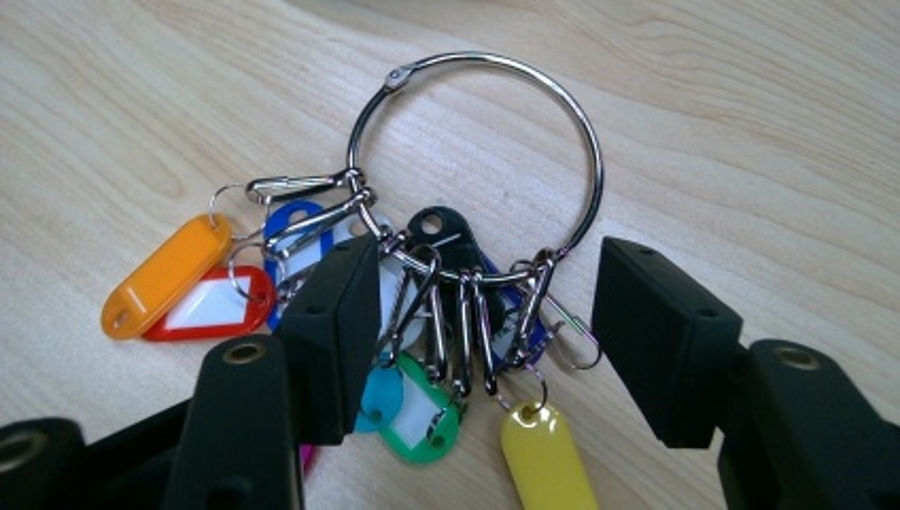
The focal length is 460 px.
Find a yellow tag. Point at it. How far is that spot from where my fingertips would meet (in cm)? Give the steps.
Where the fingertips would meet: pixel (485, 281), depth ≈ 11.2 cm
Yellow tag: pixel (535, 438), depth ≈ 13.5 cm
Ahead = object depth − fingertip depth = 13.5 − 11.2 = 2.3 cm
Right of the fingertips ≈ 1.7 cm
Down from the fingertips ≈ 4.8 cm
Straight-line distance = √(ahead² + right² + down²) = √(2.3² + 1.7² + 4.8²) = 5.6 cm
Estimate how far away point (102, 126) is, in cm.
15.8
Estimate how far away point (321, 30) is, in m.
0.171
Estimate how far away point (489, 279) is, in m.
0.141
